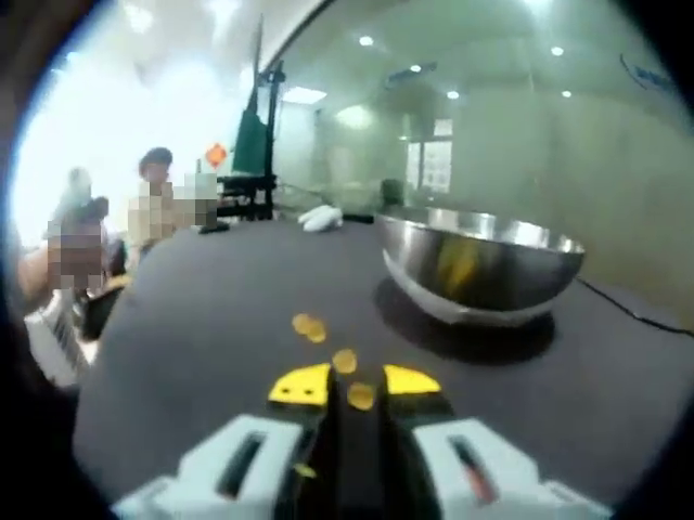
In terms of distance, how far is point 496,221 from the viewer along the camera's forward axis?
24.9 cm

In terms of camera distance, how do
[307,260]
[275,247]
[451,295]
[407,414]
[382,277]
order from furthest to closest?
[275,247], [307,260], [382,277], [451,295], [407,414]

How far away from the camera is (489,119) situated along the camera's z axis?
42.7 centimetres

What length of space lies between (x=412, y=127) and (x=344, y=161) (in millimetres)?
400

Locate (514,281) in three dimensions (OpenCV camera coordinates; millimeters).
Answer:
(88, 11, 106)

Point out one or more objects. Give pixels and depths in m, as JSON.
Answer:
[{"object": "stainless steel bowl", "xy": [483, 267], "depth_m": 0.111}]

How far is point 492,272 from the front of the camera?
109mm

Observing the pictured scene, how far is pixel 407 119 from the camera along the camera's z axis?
630 millimetres

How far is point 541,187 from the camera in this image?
1.232ft

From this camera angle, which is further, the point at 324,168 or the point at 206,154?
the point at 206,154

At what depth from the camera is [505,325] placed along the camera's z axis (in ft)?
0.440

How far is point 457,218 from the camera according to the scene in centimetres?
27.6

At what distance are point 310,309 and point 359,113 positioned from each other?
88.9cm

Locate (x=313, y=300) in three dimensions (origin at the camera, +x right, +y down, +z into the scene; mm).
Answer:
(-44, 39, 227)

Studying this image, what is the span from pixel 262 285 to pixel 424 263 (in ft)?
0.639

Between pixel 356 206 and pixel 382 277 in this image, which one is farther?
pixel 356 206

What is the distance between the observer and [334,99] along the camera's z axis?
0.904 metres

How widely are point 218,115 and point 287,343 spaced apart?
11.915 ft
